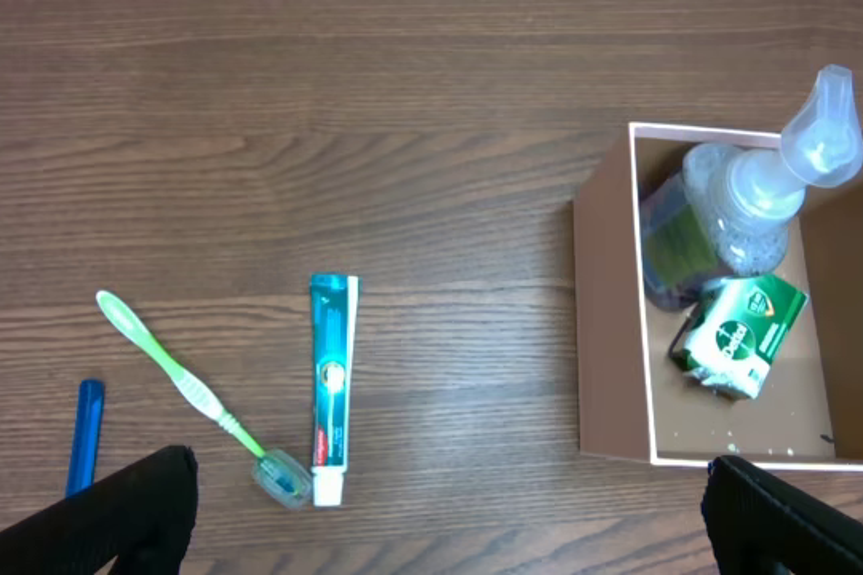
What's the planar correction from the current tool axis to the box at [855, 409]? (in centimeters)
Go 27.0 cm right and 15.2 cm down.
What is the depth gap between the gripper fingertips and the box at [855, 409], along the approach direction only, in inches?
8.0 in more.
